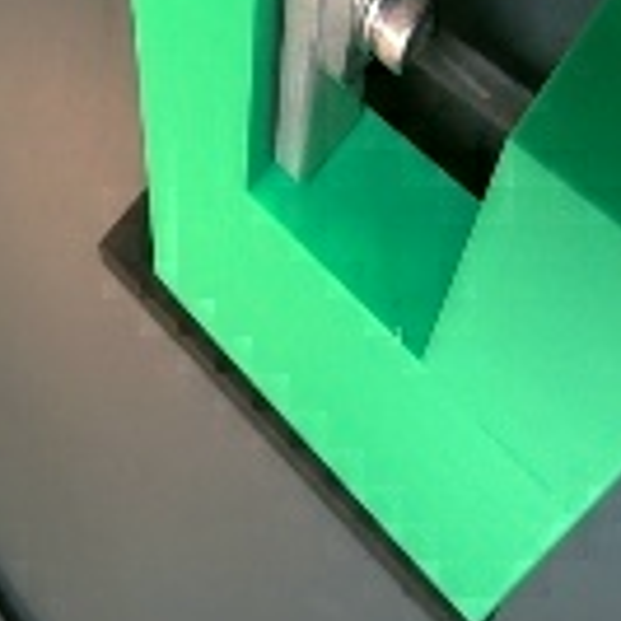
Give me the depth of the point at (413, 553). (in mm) 168 mm
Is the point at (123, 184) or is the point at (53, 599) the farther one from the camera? the point at (53, 599)
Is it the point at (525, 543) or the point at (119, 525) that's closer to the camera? the point at (525, 543)
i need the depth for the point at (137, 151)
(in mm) 233 mm
